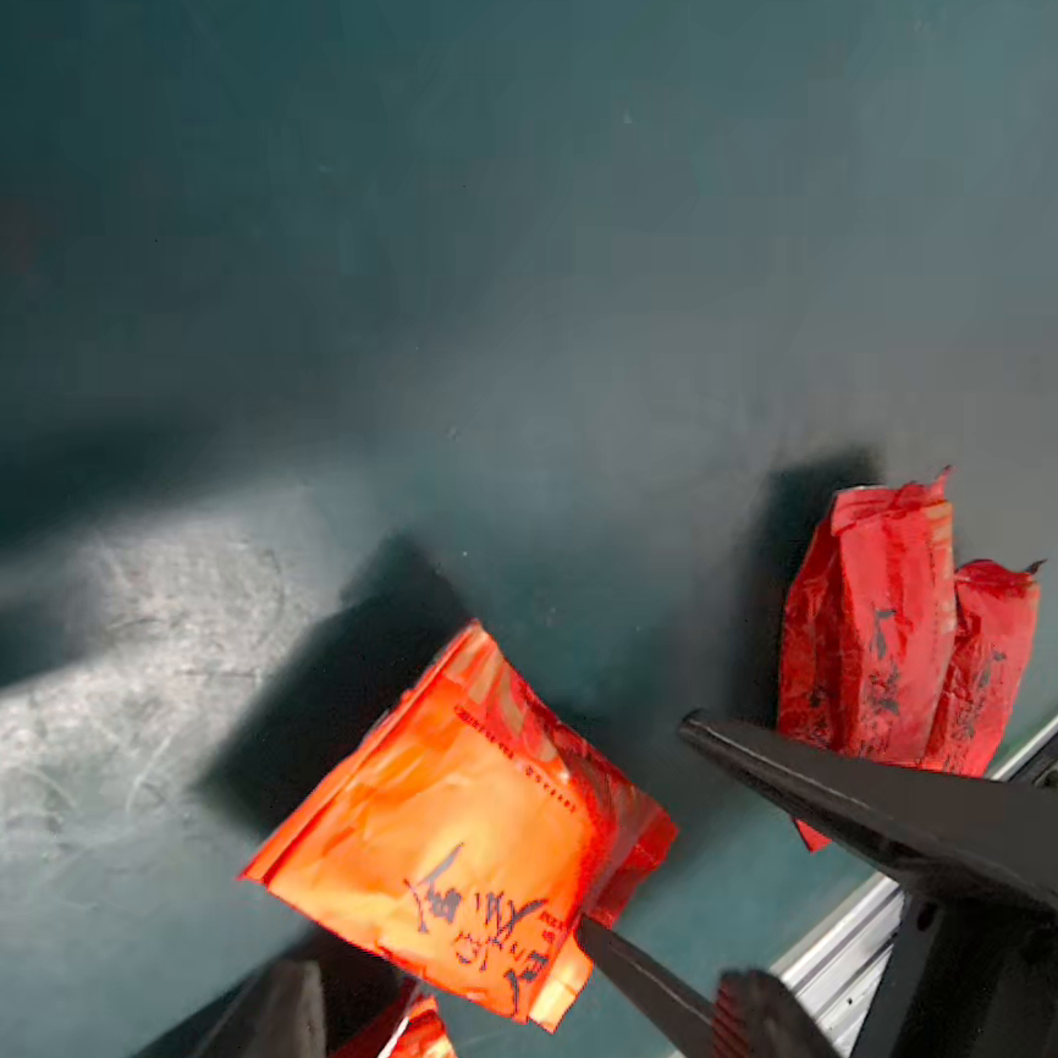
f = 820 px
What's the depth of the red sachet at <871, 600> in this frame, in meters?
Looks like 0.215 meters.
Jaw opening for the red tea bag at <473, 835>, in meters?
I'd put it at 0.051 meters.
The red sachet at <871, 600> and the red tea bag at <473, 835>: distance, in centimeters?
My estimate is 12.7 centimeters.
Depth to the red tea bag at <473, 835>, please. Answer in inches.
I'd estimate 5.7 inches.
